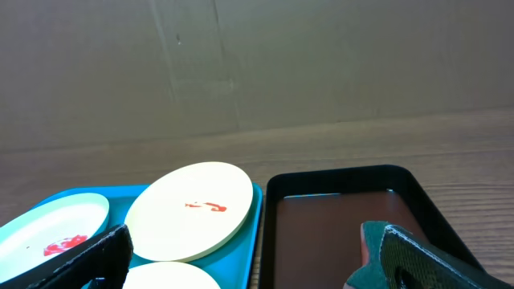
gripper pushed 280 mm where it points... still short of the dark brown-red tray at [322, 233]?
no
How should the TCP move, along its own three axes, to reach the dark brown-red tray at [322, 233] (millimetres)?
right by 81, down by 159, forward by 171
